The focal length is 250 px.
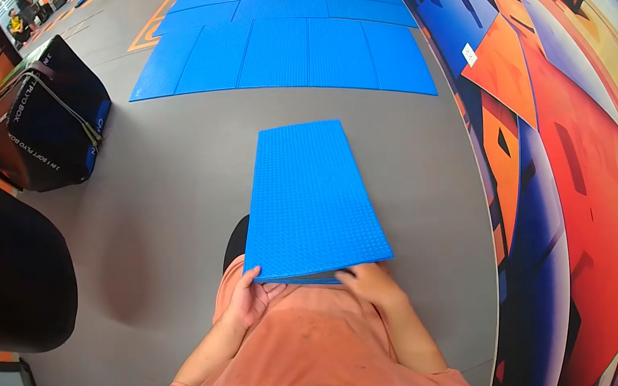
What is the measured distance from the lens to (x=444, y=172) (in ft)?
2.949

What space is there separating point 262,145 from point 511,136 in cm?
99.8

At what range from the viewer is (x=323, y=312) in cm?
48.7

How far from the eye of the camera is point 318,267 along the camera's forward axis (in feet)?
1.698

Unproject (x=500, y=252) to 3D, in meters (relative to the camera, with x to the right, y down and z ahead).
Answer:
(0.816, 0.270, 0.807)

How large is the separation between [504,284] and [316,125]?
105.6 cm

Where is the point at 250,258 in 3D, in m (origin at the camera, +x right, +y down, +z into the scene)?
(-0.133, 0.151, 0.543)

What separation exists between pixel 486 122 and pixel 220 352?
1.263m

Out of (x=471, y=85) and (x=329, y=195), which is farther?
(x=471, y=85)

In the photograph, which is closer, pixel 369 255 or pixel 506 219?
pixel 369 255

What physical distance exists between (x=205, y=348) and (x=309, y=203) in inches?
17.79

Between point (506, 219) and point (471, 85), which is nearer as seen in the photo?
point (506, 219)

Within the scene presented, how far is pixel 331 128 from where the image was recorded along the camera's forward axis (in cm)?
91.7

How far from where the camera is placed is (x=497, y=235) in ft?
2.801

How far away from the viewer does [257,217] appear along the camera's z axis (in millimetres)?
642

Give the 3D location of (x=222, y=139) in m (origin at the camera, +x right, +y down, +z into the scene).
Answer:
(-0.383, -0.235, 1.040)

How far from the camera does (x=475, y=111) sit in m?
0.957

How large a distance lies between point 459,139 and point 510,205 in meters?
0.407

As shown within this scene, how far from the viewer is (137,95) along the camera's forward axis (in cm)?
107.0

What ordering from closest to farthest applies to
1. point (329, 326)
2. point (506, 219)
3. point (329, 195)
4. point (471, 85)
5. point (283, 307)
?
point (329, 326) → point (283, 307) → point (329, 195) → point (506, 219) → point (471, 85)

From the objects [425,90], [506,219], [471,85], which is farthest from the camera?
[425,90]

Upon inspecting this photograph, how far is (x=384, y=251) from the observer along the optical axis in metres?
0.526

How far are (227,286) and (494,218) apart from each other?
107.4 centimetres
